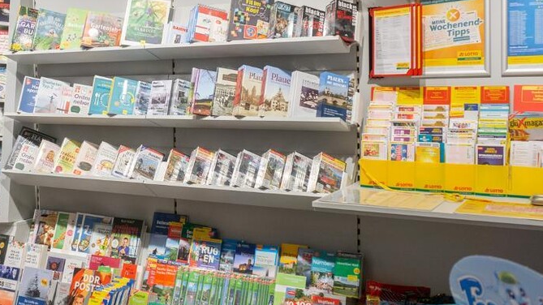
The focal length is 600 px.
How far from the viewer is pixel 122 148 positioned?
385 centimetres

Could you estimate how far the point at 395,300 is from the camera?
3291 mm

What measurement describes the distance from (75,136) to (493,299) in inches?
145

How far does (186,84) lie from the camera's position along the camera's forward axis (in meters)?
3.67

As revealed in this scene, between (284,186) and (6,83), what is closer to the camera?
(284,186)

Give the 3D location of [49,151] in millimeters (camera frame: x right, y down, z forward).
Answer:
(-1569, -6, 4105)

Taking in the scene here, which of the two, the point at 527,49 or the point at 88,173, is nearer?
the point at 527,49

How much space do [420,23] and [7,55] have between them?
275 cm

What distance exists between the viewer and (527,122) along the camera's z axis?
302 cm

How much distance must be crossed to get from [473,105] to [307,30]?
936 millimetres

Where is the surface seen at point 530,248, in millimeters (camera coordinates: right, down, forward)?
(1259, 470, 3189)

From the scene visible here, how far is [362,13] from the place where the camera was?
341cm

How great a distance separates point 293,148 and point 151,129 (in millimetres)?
1000

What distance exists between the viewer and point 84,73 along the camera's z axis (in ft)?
13.7

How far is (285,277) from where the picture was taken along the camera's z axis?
3.42m

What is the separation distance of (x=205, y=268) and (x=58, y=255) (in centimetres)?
109

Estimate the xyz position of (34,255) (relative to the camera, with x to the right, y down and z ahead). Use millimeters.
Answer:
(-1655, 722, 4059)

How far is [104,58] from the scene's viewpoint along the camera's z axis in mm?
3973

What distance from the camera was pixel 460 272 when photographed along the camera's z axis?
115 centimetres

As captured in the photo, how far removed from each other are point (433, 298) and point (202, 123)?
1.57 metres
